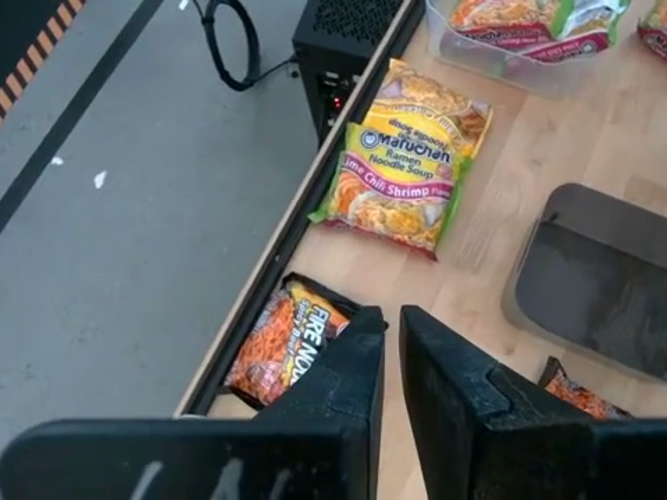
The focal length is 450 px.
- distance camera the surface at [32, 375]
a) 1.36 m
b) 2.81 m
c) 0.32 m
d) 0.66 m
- a
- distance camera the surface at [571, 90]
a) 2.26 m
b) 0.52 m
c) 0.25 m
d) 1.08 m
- b
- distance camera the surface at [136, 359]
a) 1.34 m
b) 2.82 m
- a
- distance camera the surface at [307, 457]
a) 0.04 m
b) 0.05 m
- a
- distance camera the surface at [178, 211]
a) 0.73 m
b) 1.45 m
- b
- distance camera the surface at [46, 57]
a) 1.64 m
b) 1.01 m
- a
